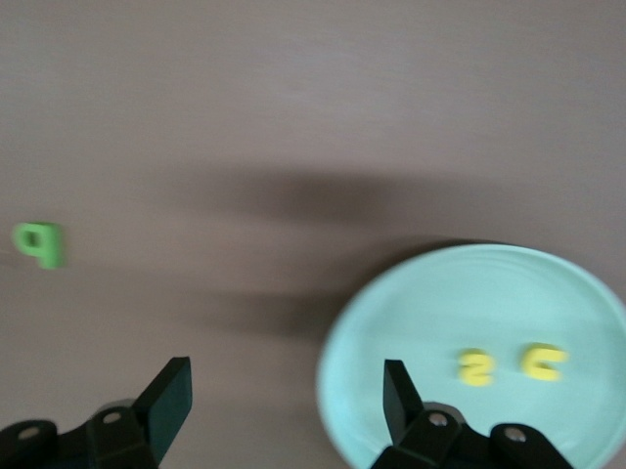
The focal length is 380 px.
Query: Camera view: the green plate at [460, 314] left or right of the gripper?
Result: right
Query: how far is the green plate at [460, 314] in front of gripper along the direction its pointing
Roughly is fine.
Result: approx. 3 inches
